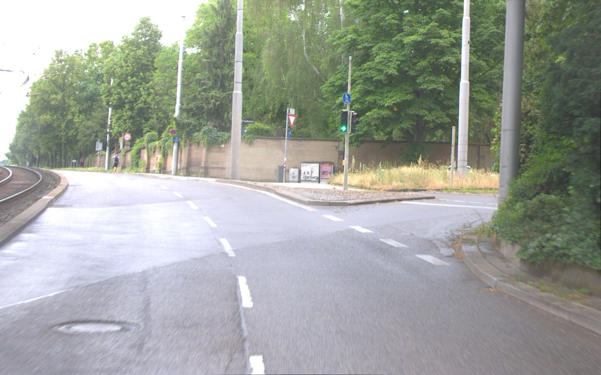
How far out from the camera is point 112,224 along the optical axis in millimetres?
21467

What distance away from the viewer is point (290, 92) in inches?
2651

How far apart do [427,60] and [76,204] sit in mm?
35319

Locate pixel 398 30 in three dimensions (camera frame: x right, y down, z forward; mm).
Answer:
(5750, -8790, 61932)

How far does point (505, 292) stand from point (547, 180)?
676cm

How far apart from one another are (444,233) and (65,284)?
10.8 metres

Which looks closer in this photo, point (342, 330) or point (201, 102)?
point (342, 330)

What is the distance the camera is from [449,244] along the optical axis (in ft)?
64.7

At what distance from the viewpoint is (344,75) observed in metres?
63.3

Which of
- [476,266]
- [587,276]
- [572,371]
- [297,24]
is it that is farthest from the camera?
[297,24]

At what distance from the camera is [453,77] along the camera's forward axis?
58835 mm

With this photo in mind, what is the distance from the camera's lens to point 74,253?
16185 mm

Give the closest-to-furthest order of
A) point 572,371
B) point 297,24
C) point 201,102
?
1. point 572,371
2. point 297,24
3. point 201,102

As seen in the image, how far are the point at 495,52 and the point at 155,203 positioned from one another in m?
36.3

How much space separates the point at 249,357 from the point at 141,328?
70.4 inches

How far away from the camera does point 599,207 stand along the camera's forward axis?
12633mm

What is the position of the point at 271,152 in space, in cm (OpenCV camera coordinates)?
(-168, -199, 6792)

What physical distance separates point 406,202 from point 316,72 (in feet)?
116

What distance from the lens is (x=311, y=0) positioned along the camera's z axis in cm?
6487

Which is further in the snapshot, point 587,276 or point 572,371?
point 587,276

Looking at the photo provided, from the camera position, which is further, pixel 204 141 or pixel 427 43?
pixel 204 141

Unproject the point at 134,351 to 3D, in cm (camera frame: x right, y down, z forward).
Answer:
(-135, 137, 882)

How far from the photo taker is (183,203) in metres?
28.8
